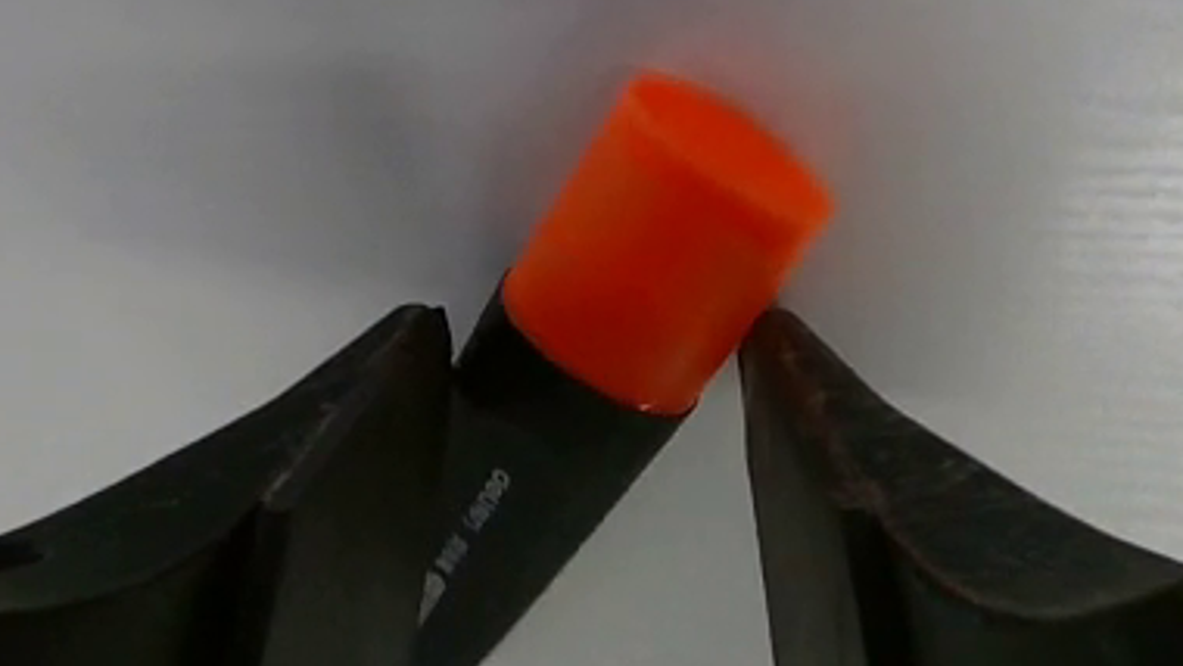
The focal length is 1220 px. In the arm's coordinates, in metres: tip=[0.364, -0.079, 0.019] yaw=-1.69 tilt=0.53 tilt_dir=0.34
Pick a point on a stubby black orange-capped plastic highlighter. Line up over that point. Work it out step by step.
Stubby black orange-capped plastic highlighter: at (686, 213)
Going straight down, the gripper lands at: (589, 330)
Gap right in the picture: about 0.014 m
Gap up in the picture: about 0.024 m
Picture right, in the arm's axes = (cos(yaw), sin(yaw)) = (cos(-1.69), sin(-1.69)) = (-0.119, -0.993)
Picture up, in the arm's axes = (-sin(yaw), cos(yaw)) = (0.993, -0.119)
Move = gap right * picture right + gap up * picture up = 0.014 * (-0.119, -0.993) + 0.024 * (0.993, -0.119) = (0.022, -0.017) m
Goal = tip + move = (0.364, -0.079) + (0.022, -0.017) = (0.386, -0.096) m
Length of the move = sqrt(0.022^2 + (-0.017)^2) = 0.028 m
Lined up before the move (within 0.02 m)? 0.028 >= 0.02, so no
